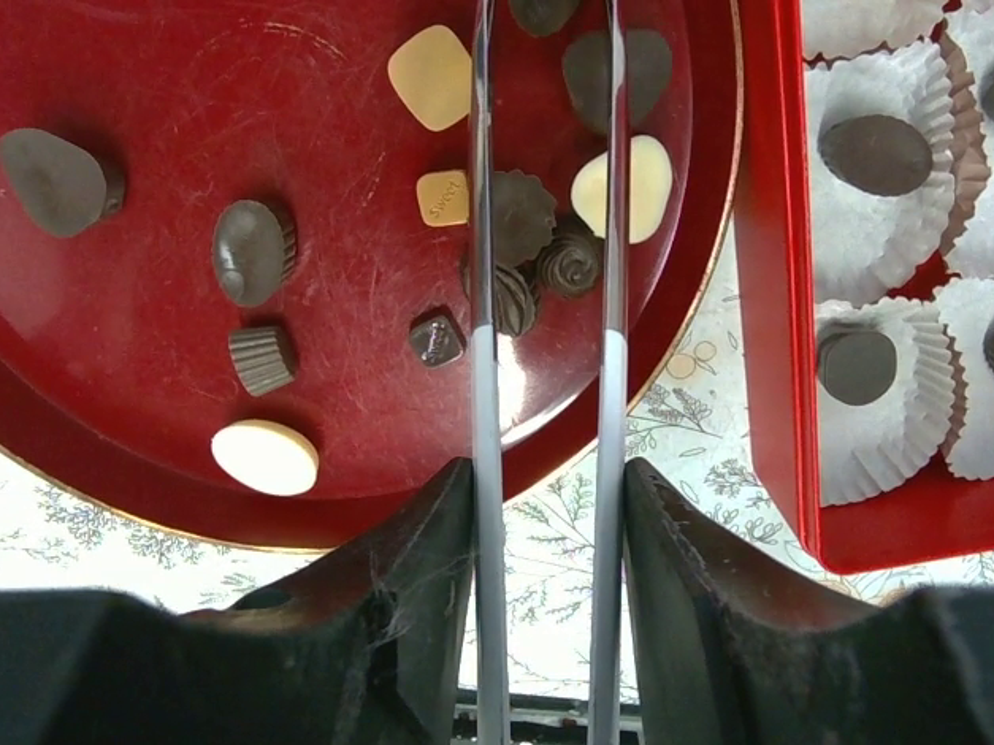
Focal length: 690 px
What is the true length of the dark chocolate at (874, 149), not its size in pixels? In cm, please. 3.7
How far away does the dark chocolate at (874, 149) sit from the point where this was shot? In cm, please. 22.5
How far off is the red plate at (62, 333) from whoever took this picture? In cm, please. 25.4
